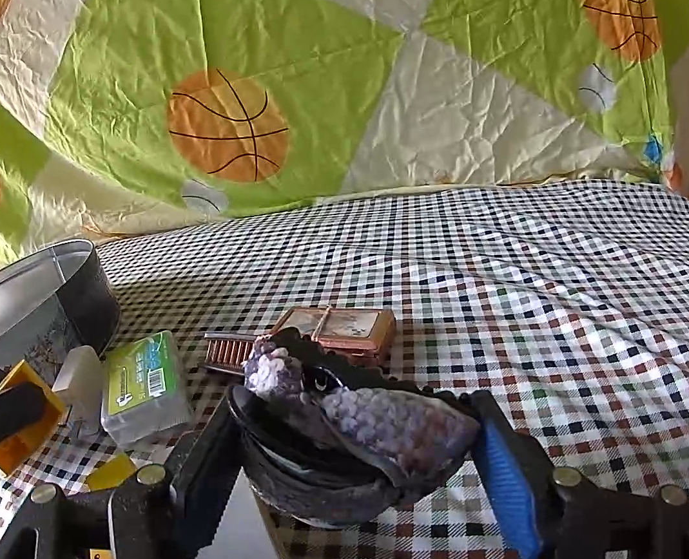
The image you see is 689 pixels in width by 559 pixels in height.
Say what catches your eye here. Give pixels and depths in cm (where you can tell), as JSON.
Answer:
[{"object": "checked tablecloth", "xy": [610, 365], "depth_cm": 18.3}, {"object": "yellow block", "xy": [13, 453]}, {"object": "tin", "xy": [4, 313]}, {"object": "purple knitted cover", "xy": [391, 423], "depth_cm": 9.1}]

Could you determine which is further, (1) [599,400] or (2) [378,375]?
(1) [599,400]

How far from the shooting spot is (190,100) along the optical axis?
433 millimetres

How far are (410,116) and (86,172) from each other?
470mm

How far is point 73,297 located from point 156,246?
25.6 centimetres

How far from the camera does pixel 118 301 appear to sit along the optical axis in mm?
336

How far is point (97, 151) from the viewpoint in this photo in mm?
466

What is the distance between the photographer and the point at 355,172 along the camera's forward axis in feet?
1.597

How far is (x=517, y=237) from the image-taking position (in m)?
0.345

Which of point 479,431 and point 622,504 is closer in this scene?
point 622,504

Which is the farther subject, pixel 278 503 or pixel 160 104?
pixel 160 104

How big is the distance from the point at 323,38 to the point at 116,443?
44.2cm

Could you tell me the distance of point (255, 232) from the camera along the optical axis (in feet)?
1.513

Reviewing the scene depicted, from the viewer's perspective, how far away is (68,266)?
0.385m

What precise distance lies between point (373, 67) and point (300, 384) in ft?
1.384

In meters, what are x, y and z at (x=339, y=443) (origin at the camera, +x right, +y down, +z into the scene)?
(-0.001, 0.040, 0.090)

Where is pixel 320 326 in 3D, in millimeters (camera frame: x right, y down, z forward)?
(-14, 28, 237)

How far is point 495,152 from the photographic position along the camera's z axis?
0.456m
